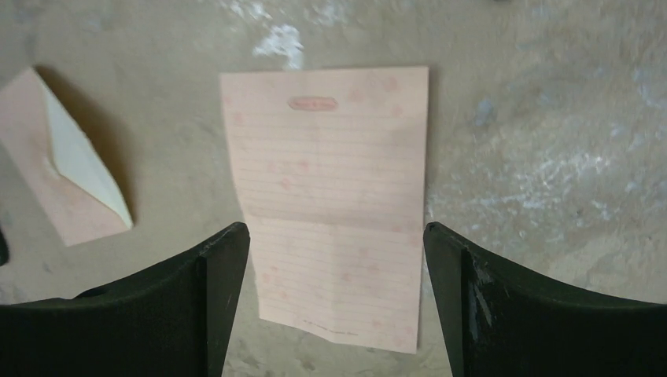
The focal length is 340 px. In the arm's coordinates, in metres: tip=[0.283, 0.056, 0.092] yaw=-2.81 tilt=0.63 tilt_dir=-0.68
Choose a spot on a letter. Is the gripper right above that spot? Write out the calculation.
Letter: pixel (338, 204)
Spot straight below the gripper: (383, 198)
Offset right in the picture ~ -0.032 m
Offset up in the picture ~ -0.009 m
Picture right, in the arm's axes = (cos(yaw), sin(yaw)) = (cos(-2.81), sin(-2.81)) = (-0.946, -0.326)
Picture up, in the arm's axes = (-sin(yaw), cos(yaw)) = (0.326, -0.946)
Move = offset right * picture right + offset up * picture up = -0.032 * (-0.946, -0.326) + (-0.009) * (0.326, -0.946) = (0.027, 0.019) m
Goal = tip + move = (0.283, 0.056) + (0.027, 0.019) = (0.310, 0.075) m
Length of the move = sqrt(0.027**2 + 0.019**2) = 0.033 m
Lined up (within 0.02 m)? 0.033 >= 0.02, so no
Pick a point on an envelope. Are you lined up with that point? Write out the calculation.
Envelope: pixel (55, 184)
Spot straight below the gripper: (383, 198)
Offset right in the picture ~ -0.339 m
Offset up in the picture ~ -0.023 m (measured in the arm's xy plane; from this camera angle, the point appears above the landing spot)
Picture right, in the arm's axes = (cos(yaw), sin(yaw)) = (cos(-2.81), sin(-2.81)) = (-0.946, -0.326)
Picture up, in the arm's axes = (-sin(yaw), cos(yaw)) = (0.326, -0.946)
Move = offset right * picture right + offset up * picture up = -0.339 * (-0.946, -0.326) + (-0.023) * (0.326, -0.946) = (0.313, 0.132) m
Goal = tip + move = (0.283, 0.056) + (0.313, 0.132) = (0.596, 0.188) m
Length of the move = sqrt(0.313**2 + 0.132**2) = 0.340 m
Lined up (within 0.02 m)? 0.340 >= 0.02, so no
